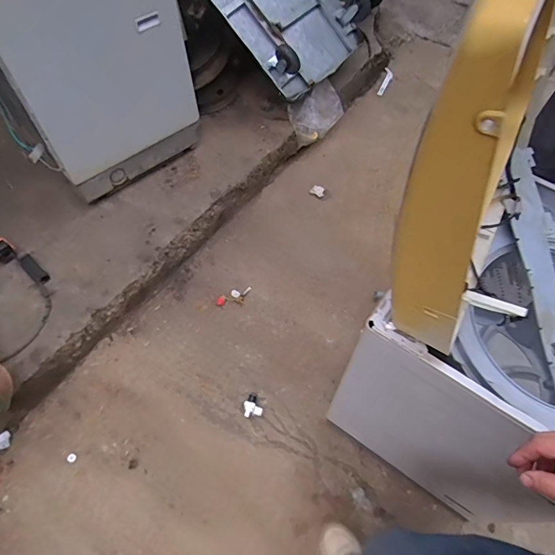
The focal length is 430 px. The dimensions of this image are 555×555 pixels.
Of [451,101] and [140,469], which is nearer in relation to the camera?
[451,101]

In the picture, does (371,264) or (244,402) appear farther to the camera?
(371,264)

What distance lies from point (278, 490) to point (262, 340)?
48.5 centimetres

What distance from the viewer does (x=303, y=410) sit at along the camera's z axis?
141.6 cm

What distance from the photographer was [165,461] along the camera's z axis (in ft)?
4.33

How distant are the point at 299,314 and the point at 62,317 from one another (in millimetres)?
804

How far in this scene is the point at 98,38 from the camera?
1344mm

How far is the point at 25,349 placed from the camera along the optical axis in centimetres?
135.1

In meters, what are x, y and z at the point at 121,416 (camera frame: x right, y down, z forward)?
(-0.494, 0.440, 1.378)

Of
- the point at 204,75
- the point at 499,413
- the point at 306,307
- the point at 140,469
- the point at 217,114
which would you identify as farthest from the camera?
the point at 217,114

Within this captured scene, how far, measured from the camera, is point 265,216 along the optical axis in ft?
6.00

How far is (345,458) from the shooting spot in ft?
4.46

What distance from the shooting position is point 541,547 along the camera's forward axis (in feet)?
3.97

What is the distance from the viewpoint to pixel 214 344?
1.51 metres

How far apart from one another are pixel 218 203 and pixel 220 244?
170mm

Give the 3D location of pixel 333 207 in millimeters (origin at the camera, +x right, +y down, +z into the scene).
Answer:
(253, -309, 1897)

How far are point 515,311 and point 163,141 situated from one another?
1.49 meters

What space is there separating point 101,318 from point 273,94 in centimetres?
134.5

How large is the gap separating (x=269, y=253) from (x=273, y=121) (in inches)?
27.80

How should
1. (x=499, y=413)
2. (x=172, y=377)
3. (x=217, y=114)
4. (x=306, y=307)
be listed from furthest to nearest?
(x=217, y=114), (x=306, y=307), (x=172, y=377), (x=499, y=413)

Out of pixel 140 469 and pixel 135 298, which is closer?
pixel 140 469

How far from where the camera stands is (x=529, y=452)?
18.80 inches

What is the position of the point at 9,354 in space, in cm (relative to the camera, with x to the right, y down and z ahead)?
(-84.2, 24.4, 138.1)
